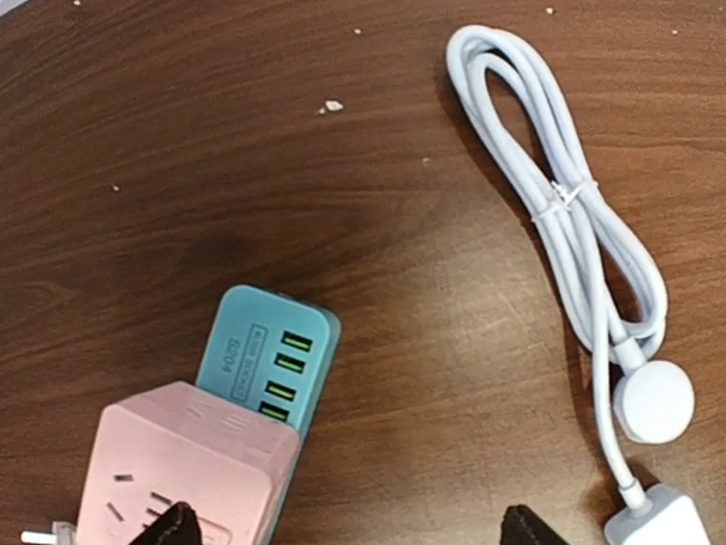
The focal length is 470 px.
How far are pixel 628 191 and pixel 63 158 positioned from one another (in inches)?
12.60

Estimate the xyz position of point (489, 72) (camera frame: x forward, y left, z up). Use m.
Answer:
(0.228, -0.067, 0.105)

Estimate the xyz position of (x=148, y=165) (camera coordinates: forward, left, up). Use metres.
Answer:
(0.236, 0.117, 0.060)

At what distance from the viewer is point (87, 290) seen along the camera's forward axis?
231 millimetres

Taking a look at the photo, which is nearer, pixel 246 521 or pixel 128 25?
pixel 246 521

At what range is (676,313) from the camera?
208 millimetres

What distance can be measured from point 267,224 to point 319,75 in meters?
0.084

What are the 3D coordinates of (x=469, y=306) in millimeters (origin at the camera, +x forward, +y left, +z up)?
(217, -50, -16)

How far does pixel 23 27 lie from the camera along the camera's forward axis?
259 mm

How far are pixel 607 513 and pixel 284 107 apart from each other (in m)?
0.269

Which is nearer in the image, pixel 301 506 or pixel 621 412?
pixel 621 412

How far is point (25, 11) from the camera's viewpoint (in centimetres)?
26.1

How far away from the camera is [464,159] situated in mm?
224

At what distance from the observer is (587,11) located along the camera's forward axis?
22.9cm

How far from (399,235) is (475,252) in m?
0.037

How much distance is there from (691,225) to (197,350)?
268mm

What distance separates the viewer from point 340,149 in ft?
0.751

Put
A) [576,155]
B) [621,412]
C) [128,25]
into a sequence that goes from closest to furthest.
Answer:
[621,412] < [576,155] < [128,25]

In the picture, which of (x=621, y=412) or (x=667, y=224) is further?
(x=667, y=224)

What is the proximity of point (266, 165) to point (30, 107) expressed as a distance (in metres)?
0.183

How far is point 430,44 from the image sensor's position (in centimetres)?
23.2

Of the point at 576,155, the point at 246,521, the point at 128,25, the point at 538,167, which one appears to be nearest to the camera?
the point at 246,521

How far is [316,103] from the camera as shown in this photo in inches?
9.15
